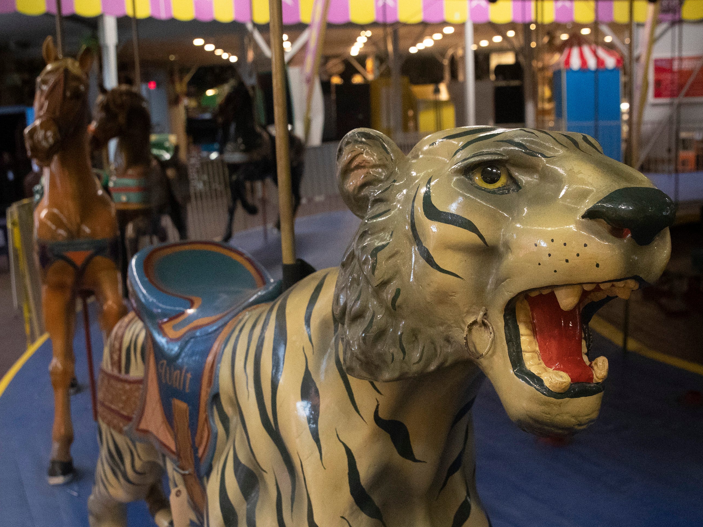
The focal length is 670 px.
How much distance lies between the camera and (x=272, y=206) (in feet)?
20.7

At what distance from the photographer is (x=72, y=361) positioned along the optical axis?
240cm

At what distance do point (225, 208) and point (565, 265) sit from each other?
5.40m

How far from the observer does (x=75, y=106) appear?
2250 mm

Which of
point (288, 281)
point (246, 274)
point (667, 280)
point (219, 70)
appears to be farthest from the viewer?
point (219, 70)

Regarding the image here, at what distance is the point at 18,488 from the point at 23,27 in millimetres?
7187

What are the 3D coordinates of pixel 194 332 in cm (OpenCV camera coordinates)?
(-24, 11, 104)

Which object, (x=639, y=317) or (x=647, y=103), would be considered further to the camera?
(x=647, y=103)

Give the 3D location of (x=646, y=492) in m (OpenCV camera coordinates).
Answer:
(0.90, 0.70, 2.05)

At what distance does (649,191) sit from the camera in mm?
553

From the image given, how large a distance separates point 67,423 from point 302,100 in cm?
438

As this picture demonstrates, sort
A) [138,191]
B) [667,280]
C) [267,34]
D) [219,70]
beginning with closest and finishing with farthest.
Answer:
[138,191], [667,280], [267,34], [219,70]

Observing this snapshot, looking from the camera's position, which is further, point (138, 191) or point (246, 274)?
point (138, 191)

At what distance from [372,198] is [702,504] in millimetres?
1787

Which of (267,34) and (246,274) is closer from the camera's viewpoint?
(246,274)

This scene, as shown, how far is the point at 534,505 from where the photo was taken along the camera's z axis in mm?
2005

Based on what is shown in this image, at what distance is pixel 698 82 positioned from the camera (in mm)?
10451

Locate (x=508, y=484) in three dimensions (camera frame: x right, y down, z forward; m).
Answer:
(0.50, 0.70, 2.13)

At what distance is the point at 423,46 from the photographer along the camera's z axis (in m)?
9.16

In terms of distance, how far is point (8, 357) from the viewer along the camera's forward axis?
420cm

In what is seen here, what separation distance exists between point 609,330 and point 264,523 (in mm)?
3306

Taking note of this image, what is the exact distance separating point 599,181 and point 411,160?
8.0 inches

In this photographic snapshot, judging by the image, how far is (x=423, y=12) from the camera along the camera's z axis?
6.79 meters
